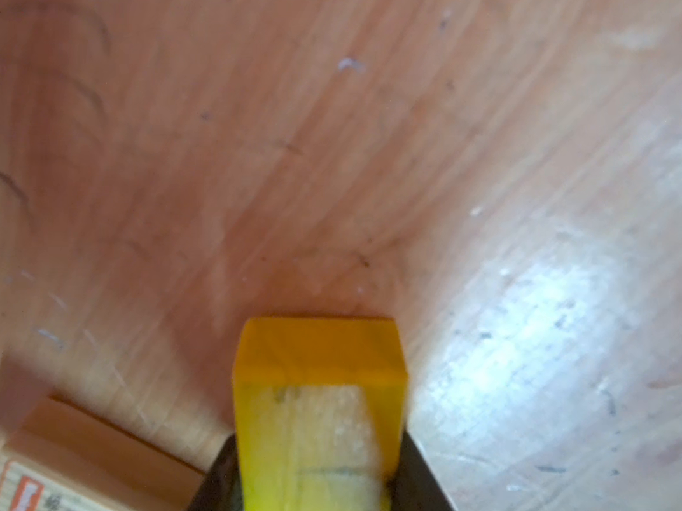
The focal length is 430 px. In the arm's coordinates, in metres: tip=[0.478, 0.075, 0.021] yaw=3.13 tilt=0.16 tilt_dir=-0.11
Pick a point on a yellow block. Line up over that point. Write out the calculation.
Yellow block: pixel (321, 454)
Where the gripper would land: (322, 456)
Gap right in the image ≈ 0.002 m
Gap up in the image ≈ 0.017 m
Image right, in the arm's axes = (cos(yaw), sin(yaw)) = (cos(3.13), sin(3.13)) = (-1.000, 0.012)
Image up, in the arm's axes = (-sin(yaw), cos(yaw)) = (-0.012, -1.000)
Move = gap right × image right + gap up × image up = 0.002 × (-1.000, 0.012) + 0.017 × (-0.012, -1.000) = (-0.002, -0.017) m
Goal = tip + move = (0.478, 0.075) + (-0.002, -0.017) = (0.476, 0.058) m
Distance to move = √((-0.002)² + (-0.017)²) = 0.017 m
Lined up already (within 0.02 m)? 0.017 < 0.02, so yes
